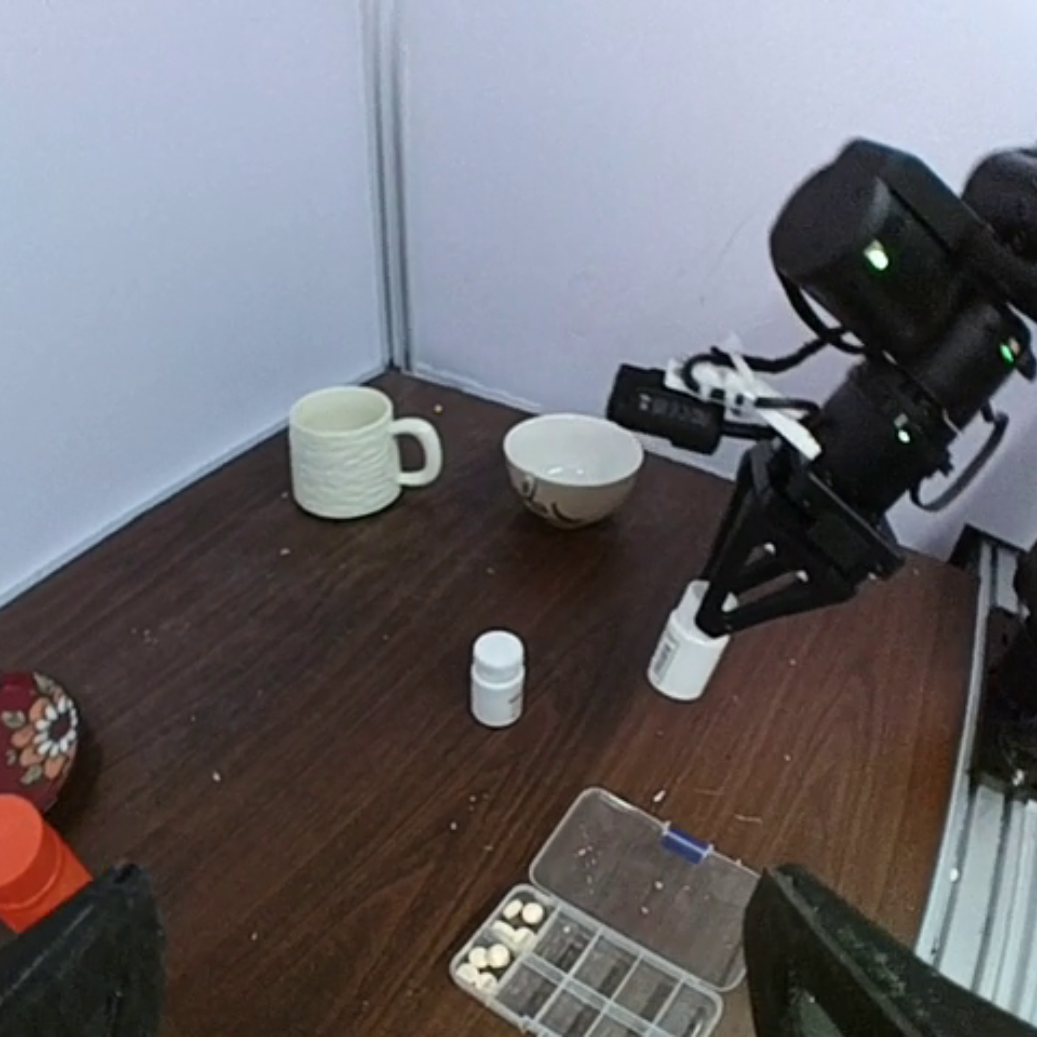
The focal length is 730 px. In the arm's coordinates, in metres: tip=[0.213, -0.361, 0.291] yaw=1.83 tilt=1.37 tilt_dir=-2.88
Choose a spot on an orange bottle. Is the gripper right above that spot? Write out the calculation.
Orange bottle: at (14, 863)
Going straight down, the gripper lands: below the image
Error right in the image ≈ -0.198 m
Error up in the image ≈ 0.080 m
Image right, in the arm's axes = (cos(yaw), sin(yaw)) = (cos(1.83), sin(1.83)) = (-0.256, 0.967)
Image up, in the arm's axes = (-sin(yaw), cos(yaw)) = (-0.967, -0.256)
Move = error right × image right + error up × image up = -0.198 × (-0.256, 0.967) + 0.080 × (-0.967, -0.256) = (-0.027, -0.212) m
Target = tip + move = (0.213, -0.361) + (-0.027, -0.212) = (0.186, -0.573) m
Length of the move = √((-0.027)² + (-0.212)²) = 0.214 m
Lined up (within 0.02 m)? 0.214 ≥ 0.02, so no
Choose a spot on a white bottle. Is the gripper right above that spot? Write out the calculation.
White bottle: at (500, 653)
Going straight down, the gripper lands: below the image
Error right in the image ≈ 0.022 m
Error up in the image ≈ 0.265 m
Image right, in the arm's axes = (cos(yaw), sin(yaw)) = (cos(1.83), sin(1.83)) = (-0.256, 0.967)
Image up, in the arm's axes = (-sin(yaw), cos(yaw)) = (-0.967, -0.256)
Move = error right × image right + error up × image up = 0.022 × (-0.256, 0.967) + 0.265 × (-0.967, -0.256) = (-0.262, -0.047) m
Target = tip + move = (0.213, -0.361) + (-0.262, -0.047) = (-0.049, -0.408) m
Length of the move = √((-0.262)² + (-0.047)²) = 0.266 m
Lined up (within 0.02 m)? 0.266 ≥ 0.02, so no
